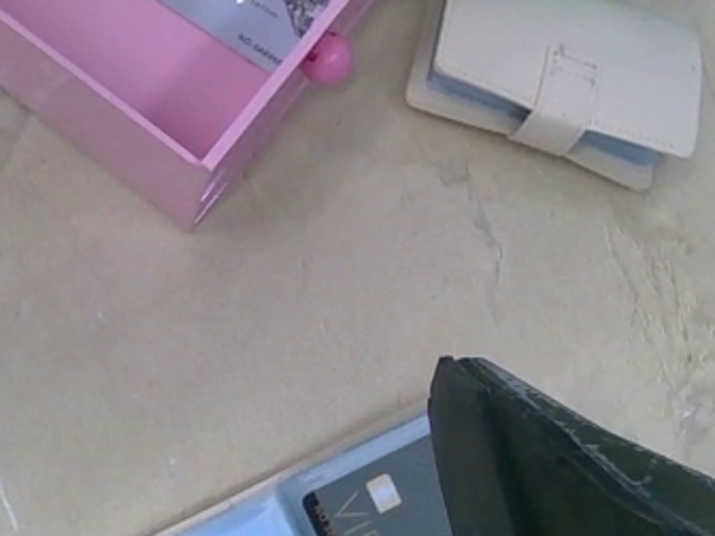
Compute the depth of the surface at column 64, row 152 in camera coordinates. No need to be exact. Answer in a sentence. The camera is 33 cm from the surface at column 64, row 152.
Compare the surface at column 384, row 247 with the surface at column 241, row 143: which one is closer to the camera? Answer in a sentence. The surface at column 241, row 143 is closest.
The surface at column 490, row 118 is how far from the camera? No need to be exact. Answer in a sentence. Its depth is about 36 cm.
